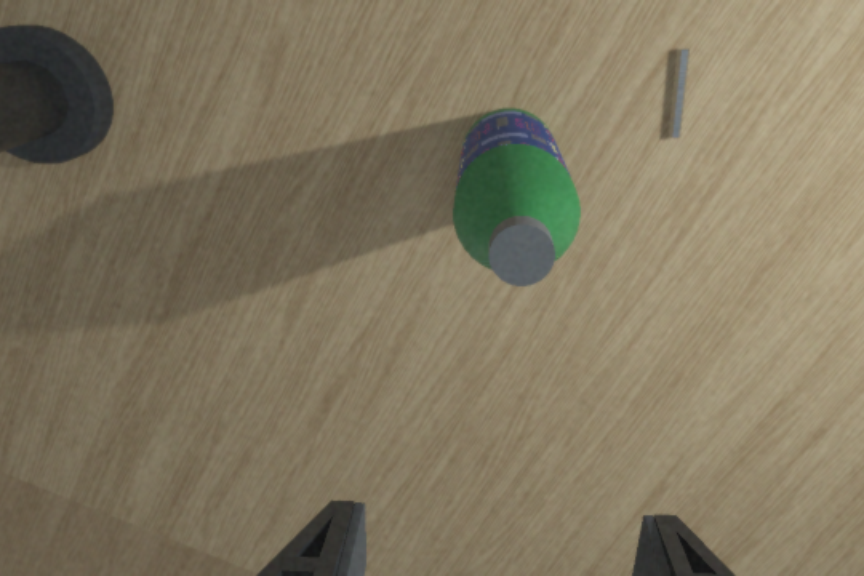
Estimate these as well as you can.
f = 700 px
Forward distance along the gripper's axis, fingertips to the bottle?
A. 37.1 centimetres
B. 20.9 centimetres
B.
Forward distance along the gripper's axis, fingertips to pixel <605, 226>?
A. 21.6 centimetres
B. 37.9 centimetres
B.
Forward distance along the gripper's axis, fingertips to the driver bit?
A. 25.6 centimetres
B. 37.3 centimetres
B.
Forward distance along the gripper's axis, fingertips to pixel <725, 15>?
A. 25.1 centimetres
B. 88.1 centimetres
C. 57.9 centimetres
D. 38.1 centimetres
D.
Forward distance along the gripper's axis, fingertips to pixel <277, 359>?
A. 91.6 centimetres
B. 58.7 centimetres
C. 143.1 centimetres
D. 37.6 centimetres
D.
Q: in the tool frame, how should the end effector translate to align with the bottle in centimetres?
right 0.9 centimetres; up 1.4 centimetres
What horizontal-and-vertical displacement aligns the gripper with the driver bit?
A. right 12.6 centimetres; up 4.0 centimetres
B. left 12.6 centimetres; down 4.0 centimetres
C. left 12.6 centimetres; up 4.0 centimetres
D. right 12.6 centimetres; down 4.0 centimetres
A.
